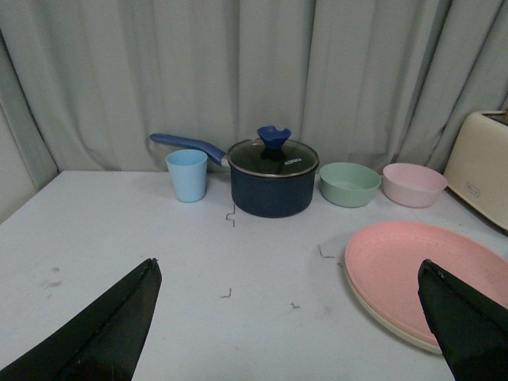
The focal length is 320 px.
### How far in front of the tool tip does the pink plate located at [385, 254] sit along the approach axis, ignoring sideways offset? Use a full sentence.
In the gripper's forward direction, the gap from the tips to the pink plate located at [385, 254] measures 0.291 m.

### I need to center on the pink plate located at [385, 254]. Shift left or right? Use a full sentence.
From the hand's current position, the pink plate located at [385, 254] is to the right.

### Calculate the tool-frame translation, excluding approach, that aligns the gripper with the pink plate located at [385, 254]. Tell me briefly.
The gripper should go 0.190 m right and 0.247 m down.

